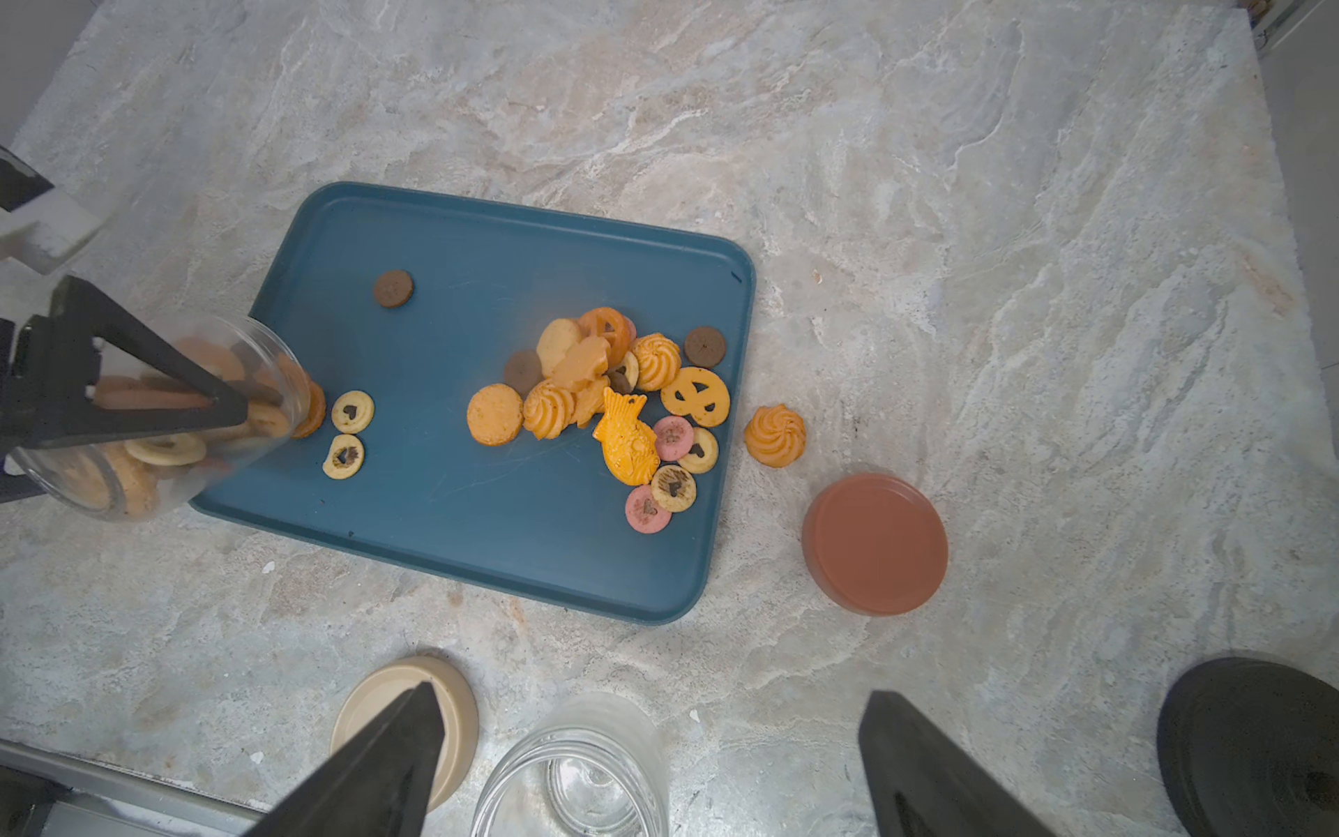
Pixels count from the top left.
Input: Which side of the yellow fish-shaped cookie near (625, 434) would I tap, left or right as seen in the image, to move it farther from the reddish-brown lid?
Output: right
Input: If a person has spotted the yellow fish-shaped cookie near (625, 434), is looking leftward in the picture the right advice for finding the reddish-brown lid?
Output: no
